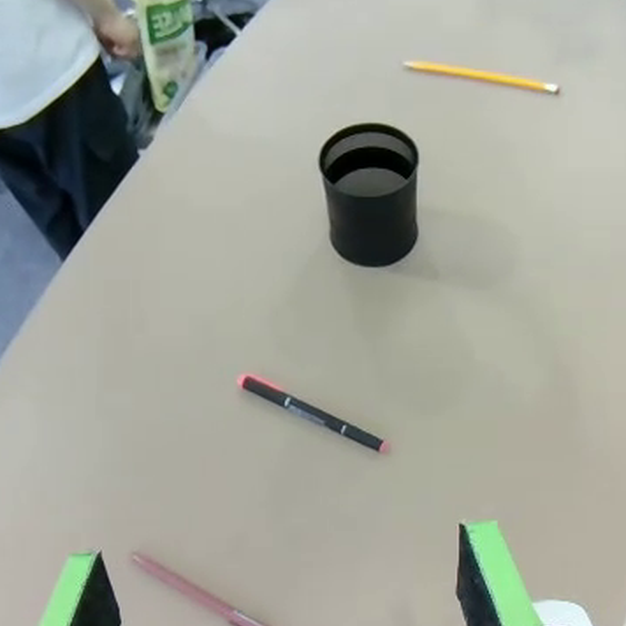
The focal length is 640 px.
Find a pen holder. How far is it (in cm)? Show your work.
Location: (368, 162)
Edge pixels: (368, 123), (368, 266)
Size in the image = 266 - 123 = 143 px
Actual size: about 12.7 cm
Depth = focal length * actual size / size in the image = 640 * 12.7 / 143 = 56.8 cm
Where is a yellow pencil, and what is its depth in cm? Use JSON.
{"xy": [415, 65], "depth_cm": 66.6}
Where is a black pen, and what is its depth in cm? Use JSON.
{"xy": [250, 382], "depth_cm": 53.2}
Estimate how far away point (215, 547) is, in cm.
48.9
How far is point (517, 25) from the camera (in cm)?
67.9
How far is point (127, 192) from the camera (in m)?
0.661
